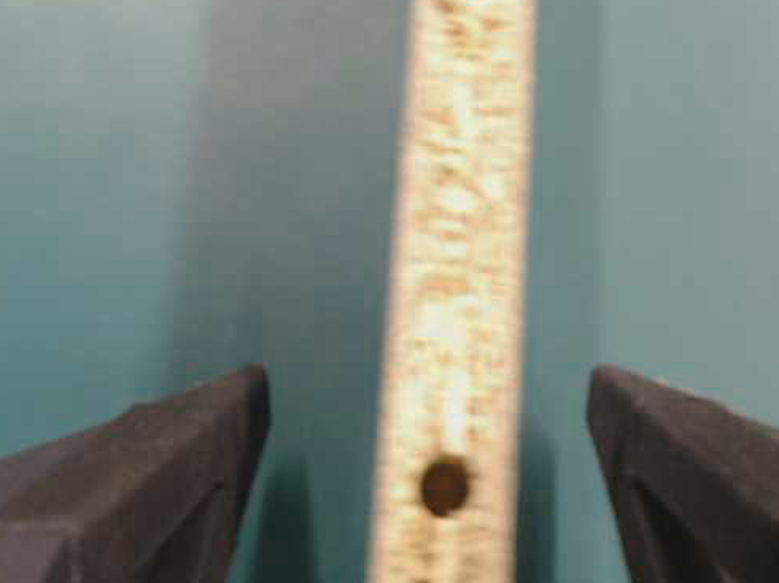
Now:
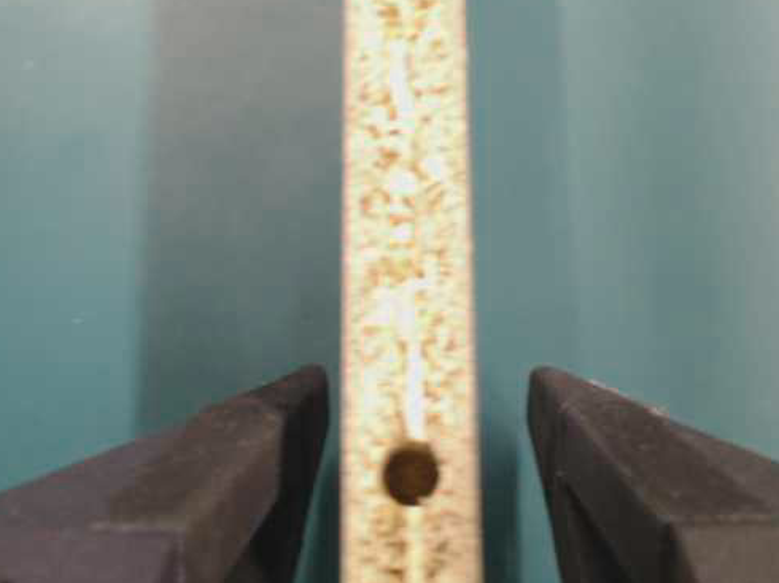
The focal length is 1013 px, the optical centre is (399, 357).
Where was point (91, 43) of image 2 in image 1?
[141, 43]
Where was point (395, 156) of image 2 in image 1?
[453, 173]
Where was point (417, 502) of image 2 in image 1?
[452, 515]
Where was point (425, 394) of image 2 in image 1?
[467, 408]
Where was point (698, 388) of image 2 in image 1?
hidden
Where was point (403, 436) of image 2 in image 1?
[441, 448]
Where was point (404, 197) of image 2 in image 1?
[459, 214]
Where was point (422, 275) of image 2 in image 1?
[472, 291]
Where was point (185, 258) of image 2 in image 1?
[217, 261]
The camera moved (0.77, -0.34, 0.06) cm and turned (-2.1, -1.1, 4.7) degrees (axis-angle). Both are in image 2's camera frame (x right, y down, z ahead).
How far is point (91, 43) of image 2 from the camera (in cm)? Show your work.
Same point in image 1: (141, 43)
Lens distortion: small
Without the rotation = (141, 43) rotated by (2.1, 1.1, -4.7) degrees = (132, 25)
Shift in x = 132 − 91 = 41 px
Pixels from centre = 132 − 399 = -267 px
Depth = (focal length × move right − pixels from centre × move ahead) / shift = (1013 × 0.77 − (-267) × 0.06) / 41 = (780.01 − (-16.02)) / 41 = 796.03 / 41 = 19.4 cm
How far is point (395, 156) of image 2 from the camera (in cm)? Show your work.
Same point in image 1: (453, 173)
Lens distortion: small
Without the rotation = (453, 173) rotated by (2.1, 1.1, -4.7) degrees = (456, 130)
Shift in x = 456 − 395 = 61 px
Pixels from centre = 456 − 399 = 57 px
Depth = (focal length × move right − pixels from centre × move ahead) / shift = (1013 × 0.77 − 57 × 0.06) / 61 = (780.01 − 3.42) / 61 = 776.59 / 61 = 12.7 cm
